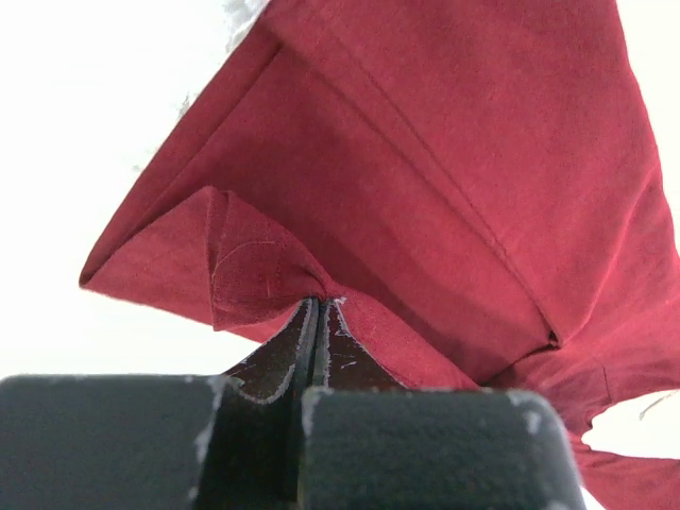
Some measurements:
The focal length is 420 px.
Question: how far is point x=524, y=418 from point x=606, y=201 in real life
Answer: Estimated: 10 inches.

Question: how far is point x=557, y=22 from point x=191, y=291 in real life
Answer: Estimated: 8 inches.

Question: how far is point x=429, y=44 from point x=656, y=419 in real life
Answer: Estimated: 30 inches.

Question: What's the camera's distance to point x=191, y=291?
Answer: That's 8 inches.

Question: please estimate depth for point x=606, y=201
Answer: Roughly 10 inches from the viewpoint.

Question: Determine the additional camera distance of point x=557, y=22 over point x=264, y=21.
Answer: It's 1 inch farther away.

